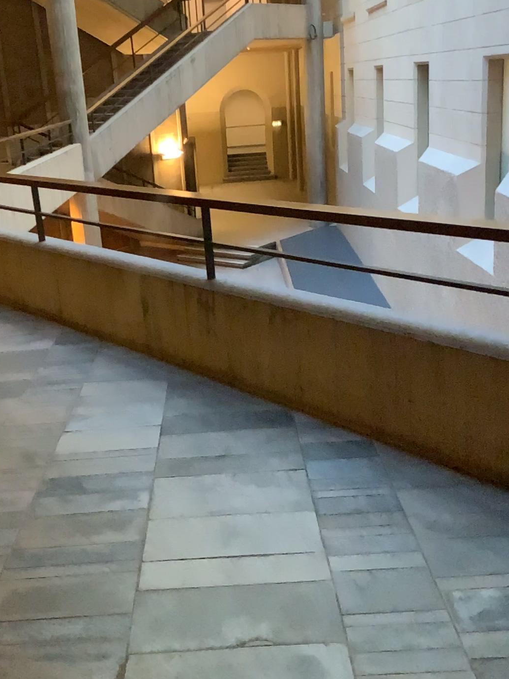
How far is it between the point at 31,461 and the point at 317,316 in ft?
4.47

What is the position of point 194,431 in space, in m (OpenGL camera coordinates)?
(-0.26, -0.41, -3.50)

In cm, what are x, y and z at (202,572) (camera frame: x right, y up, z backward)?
(-16, -73, -251)

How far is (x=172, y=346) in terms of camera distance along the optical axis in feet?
14.2

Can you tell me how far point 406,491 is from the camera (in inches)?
116

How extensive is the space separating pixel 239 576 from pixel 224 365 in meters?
1.66

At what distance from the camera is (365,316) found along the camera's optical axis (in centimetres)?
332

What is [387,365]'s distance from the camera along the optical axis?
10.7 ft

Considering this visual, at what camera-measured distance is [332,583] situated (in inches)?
95.8

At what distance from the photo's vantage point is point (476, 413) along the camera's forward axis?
2996 millimetres

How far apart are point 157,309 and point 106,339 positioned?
56 centimetres

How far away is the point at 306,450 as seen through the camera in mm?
3292

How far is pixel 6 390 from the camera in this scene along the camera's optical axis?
13.2ft

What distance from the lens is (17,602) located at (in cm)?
241

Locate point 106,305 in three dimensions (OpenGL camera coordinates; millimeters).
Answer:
(-900, 203, -4743)
